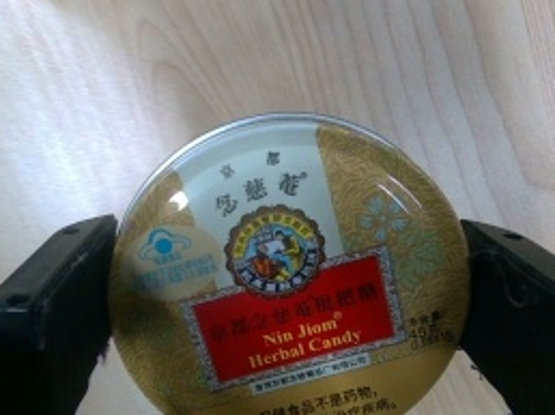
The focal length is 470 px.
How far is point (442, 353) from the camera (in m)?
0.090
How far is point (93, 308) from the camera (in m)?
0.086
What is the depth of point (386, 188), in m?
0.081
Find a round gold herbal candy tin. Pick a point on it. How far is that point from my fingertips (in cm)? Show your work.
Where the fingertips would meet: at (272, 252), depth ≈ 11.2 cm
Round gold herbal candy tin: at (289, 276), depth ≈ 8.4 cm
Forward = object depth − fingertip depth = 8.4 − 11.2 = -2.8 cm
Right of the fingertips ≈ 0.1 cm
Down from the fingertips ≈ 0.3 cm
Total distance = √(forward² + right² + down²) = √((-2.8)² + 0.1² + 0.3²) = 2.8 cm
